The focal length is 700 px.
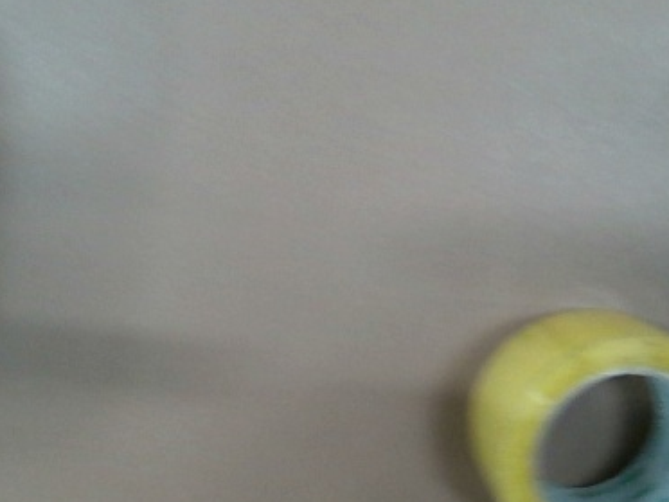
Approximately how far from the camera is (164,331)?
321 millimetres

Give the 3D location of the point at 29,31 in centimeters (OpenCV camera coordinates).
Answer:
(-12.8, -9.2, 30.1)

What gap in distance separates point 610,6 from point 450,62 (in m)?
0.07

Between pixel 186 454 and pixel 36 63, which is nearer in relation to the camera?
pixel 36 63

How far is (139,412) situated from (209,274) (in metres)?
0.07

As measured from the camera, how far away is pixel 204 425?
32.7cm

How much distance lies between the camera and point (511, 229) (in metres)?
0.32

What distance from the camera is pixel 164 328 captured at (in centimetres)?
32.0

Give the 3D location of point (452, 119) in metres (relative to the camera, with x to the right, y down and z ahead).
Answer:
(0.052, -0.058, 0.313)

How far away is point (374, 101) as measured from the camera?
31.1cm

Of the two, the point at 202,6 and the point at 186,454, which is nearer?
the point at 202,6

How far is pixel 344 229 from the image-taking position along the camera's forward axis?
1.043 feet

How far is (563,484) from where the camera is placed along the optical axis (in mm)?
338

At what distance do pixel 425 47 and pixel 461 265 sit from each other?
97 mm

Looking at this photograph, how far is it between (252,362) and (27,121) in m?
0.14

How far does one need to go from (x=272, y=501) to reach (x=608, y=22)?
0.883 feet

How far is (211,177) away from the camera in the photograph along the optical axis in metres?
0.31

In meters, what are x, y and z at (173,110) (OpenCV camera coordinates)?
(-0.070, -0.060, 0.308)

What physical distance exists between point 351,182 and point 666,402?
0.18 m

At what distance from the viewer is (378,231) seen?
1.044 ft
